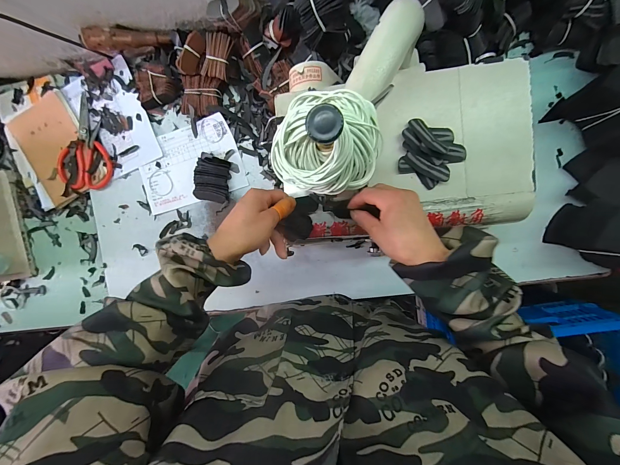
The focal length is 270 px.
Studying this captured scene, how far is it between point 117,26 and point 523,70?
2.088 feet

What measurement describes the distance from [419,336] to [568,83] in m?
0.53

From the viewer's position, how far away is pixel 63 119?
55.3 cm

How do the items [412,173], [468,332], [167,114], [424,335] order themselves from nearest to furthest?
[468,332], [424,335], [412,173], [167,114]

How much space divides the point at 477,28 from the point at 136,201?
0.67m

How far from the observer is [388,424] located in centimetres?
23.0

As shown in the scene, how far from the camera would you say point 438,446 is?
0.20 metres

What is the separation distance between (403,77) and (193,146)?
40.3cm

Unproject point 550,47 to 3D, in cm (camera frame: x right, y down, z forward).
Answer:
(41.5, -31.9, 46.5)

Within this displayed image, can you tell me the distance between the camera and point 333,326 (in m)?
0.36

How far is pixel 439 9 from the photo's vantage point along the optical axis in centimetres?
37.5

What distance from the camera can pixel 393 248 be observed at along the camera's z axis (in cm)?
30.5

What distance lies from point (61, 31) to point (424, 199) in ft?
2.14

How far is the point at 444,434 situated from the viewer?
20.9cm

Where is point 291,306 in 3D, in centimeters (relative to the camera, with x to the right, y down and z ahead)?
(-2.9, 11.4, 41.3)

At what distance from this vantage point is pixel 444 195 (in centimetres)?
37.3

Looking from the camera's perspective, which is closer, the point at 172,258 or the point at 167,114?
the point at 172,258

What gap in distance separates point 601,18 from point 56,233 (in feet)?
3.44

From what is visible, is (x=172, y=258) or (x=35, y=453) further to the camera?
(x=172, y=258)

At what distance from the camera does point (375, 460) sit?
19.6cm

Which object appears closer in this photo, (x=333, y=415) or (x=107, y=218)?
(x=333, y=415)

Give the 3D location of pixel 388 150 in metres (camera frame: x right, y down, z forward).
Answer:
(0.108, -0.113, 0.371)

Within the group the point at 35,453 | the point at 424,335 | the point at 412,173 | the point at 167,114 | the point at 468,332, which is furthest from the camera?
the point at 167,114
